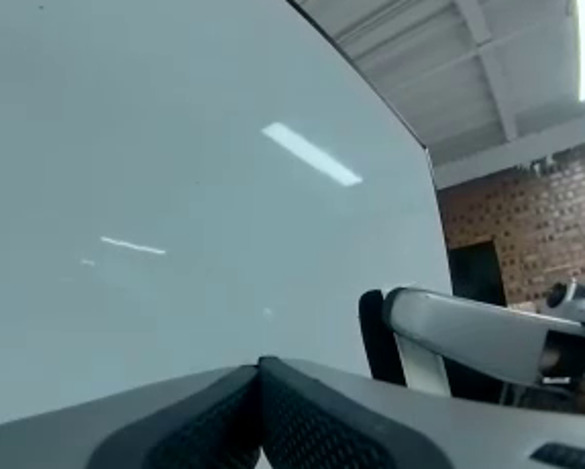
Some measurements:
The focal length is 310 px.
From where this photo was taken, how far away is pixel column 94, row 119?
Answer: 6.1 inches
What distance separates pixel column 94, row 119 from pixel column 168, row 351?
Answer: 5.8 inches
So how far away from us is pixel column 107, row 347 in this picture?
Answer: 5.5 inches
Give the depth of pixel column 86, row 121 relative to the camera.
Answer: 5.9 inches
